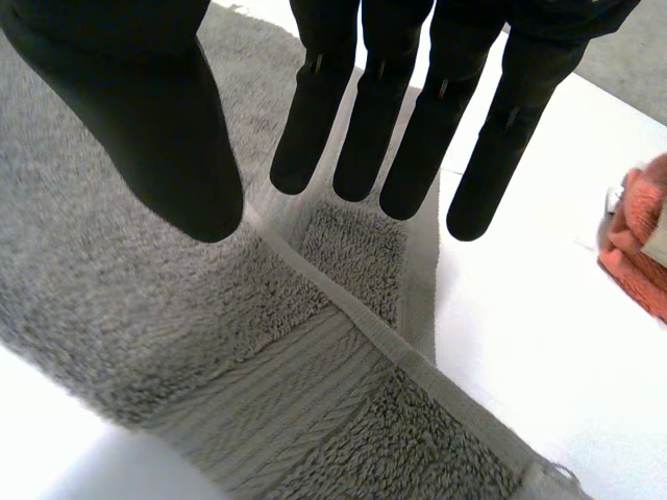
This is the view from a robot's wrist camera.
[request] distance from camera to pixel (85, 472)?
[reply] 0.132 m
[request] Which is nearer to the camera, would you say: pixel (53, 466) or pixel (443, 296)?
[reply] Pixel (53, 466)
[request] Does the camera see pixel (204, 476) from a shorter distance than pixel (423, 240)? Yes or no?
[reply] Yes
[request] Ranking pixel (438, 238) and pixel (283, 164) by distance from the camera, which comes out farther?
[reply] Pixel (438, 238)
